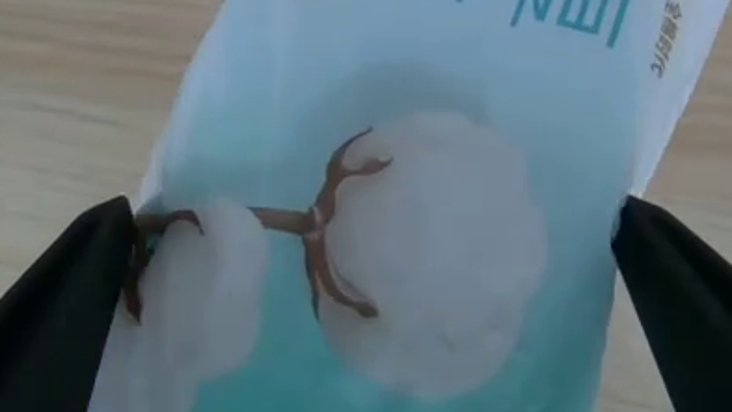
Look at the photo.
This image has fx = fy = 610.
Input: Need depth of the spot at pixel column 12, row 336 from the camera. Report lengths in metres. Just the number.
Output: 0.080
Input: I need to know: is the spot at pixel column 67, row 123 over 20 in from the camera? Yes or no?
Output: No.
